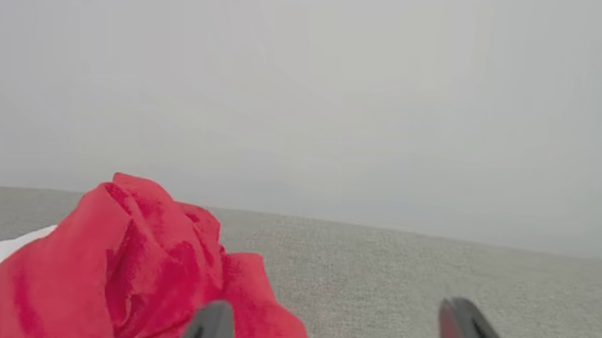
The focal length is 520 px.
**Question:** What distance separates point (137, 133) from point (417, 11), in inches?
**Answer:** roughly 11.3 inches

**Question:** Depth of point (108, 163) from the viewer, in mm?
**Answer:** I'd say 545 millimetres.

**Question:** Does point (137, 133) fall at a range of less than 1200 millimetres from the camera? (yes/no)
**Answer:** yes

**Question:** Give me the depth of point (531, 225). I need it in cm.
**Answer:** Point (531, 225) sits about 53.3 centimetres away.

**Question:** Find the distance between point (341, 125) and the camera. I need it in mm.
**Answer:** About 509 millimetres from the camera.

